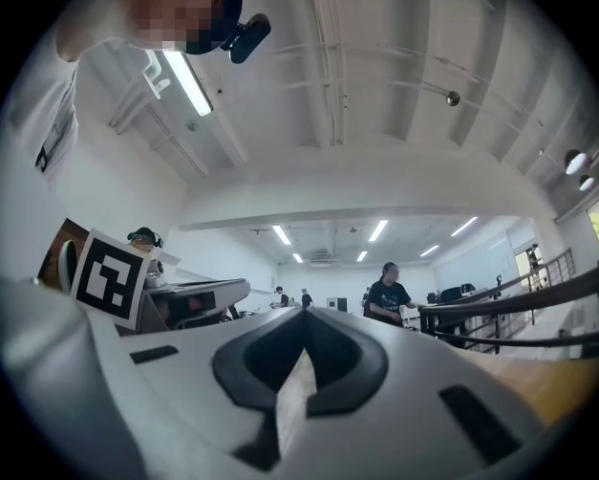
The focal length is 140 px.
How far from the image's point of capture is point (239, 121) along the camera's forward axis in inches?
68.98

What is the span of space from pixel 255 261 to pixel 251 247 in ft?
1.769

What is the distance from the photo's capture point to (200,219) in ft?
6.549

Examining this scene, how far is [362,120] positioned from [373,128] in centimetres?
23.7

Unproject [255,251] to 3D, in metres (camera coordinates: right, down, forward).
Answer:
(-1.552, 0.423, 4.953)

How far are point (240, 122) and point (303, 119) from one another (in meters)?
0.977

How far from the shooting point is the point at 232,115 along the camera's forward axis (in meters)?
1.639

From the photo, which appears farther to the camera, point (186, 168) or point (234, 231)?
point (234, 231)

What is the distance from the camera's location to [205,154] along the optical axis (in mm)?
2152

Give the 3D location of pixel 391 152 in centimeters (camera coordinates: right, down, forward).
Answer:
(138.2, -132.7, 173.3)

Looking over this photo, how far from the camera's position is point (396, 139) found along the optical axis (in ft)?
5.949

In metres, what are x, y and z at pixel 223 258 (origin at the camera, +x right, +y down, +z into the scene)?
(-1.978, 0.485, 3.471)

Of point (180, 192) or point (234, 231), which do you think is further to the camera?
point (234, 231)

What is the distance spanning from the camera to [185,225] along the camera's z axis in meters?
2.058

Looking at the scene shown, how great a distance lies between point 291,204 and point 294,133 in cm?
127.2

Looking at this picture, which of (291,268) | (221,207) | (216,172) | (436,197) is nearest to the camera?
(436,197)

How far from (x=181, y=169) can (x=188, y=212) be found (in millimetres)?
935

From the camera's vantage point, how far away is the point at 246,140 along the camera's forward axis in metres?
2.049

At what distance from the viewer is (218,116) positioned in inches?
57.44

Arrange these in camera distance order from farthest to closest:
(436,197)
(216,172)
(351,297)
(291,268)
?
(291,268) > (351,297) > (216,172) > (436,197)

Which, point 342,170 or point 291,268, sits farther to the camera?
point 291,268

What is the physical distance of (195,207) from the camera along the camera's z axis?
7.008 ft

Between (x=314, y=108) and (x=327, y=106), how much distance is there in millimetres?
173
